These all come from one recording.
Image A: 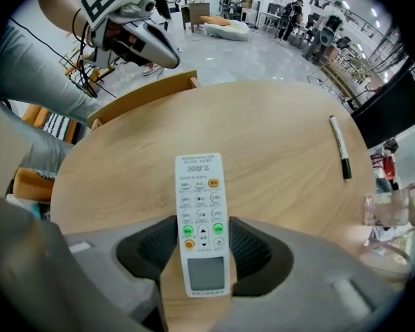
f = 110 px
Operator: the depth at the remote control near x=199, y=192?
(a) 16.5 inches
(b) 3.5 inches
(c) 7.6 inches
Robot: b
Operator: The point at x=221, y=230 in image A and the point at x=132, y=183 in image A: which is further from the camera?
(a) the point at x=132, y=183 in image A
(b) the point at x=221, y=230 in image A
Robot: a
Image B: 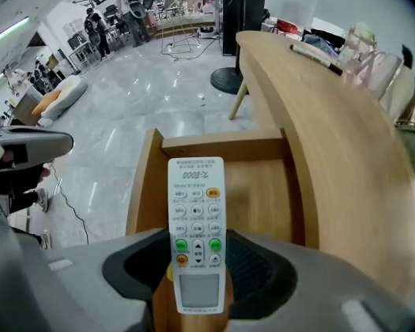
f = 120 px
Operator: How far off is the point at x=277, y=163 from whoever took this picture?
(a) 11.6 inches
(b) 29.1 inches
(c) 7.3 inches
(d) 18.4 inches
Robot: c
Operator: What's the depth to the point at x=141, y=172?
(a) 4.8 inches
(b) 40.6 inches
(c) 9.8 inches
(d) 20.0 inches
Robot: a
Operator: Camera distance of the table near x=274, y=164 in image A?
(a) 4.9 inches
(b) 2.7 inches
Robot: a
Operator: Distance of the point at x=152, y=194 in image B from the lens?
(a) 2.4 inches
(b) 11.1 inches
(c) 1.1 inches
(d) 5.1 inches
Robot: d
